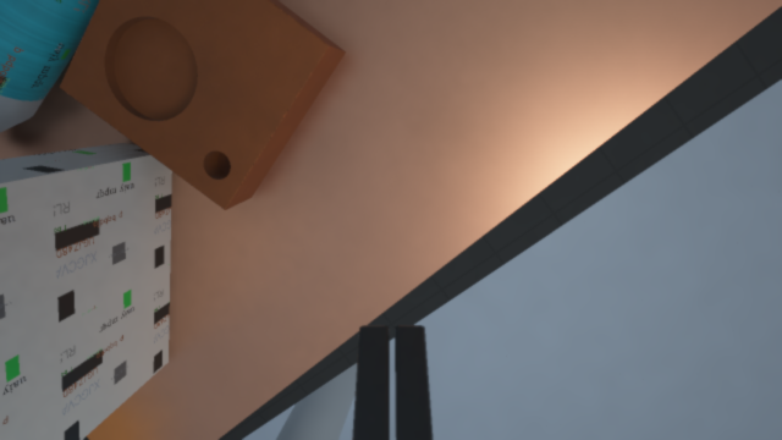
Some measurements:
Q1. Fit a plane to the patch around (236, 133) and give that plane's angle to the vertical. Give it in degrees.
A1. 90 degrees

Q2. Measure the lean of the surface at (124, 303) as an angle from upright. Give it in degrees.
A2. 0 degrees

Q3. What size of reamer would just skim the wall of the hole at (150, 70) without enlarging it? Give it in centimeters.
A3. 5 cm

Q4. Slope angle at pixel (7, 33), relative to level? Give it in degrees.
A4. 35 degrees

